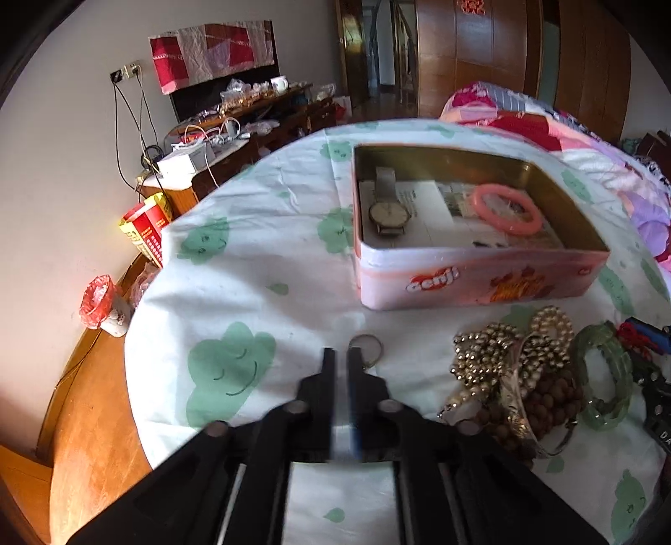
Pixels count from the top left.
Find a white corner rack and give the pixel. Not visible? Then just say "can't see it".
can't see it
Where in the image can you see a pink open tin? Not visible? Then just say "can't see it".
(x=482, y=268)
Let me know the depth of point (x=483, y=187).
22.0 cm
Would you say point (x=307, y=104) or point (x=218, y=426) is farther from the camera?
point (x=307, y=104)
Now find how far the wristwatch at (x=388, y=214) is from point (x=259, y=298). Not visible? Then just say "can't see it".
11.2 cm
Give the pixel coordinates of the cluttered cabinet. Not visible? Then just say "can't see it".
(x=235, y=126)
